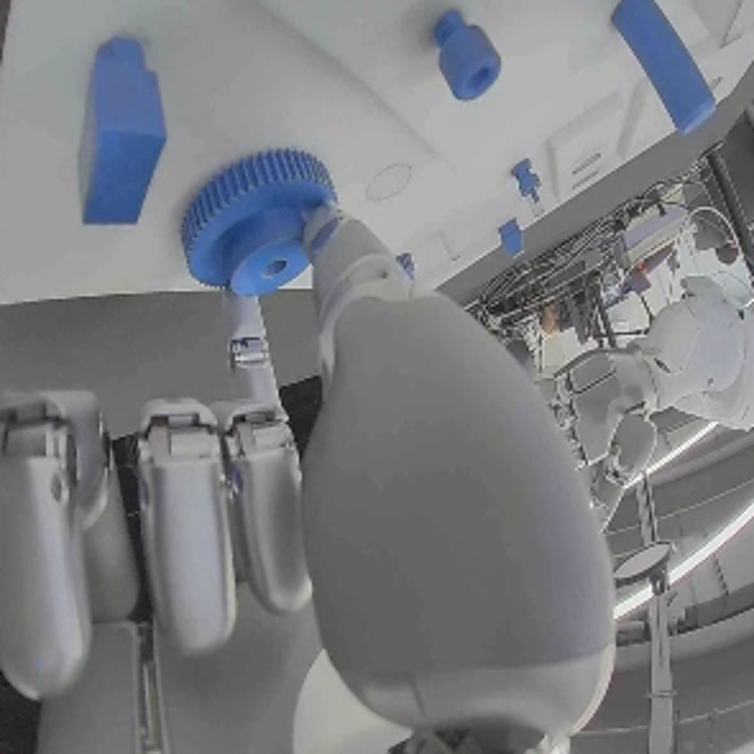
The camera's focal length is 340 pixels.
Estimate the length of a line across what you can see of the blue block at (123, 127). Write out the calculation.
Actual span ≈ 3.1 cm
Edges: (123, 39), (123, 223)
Span in pixels = 223 - 39 = 184 px
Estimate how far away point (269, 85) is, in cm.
7.9
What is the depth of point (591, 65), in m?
0.089
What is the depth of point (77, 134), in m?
0.063
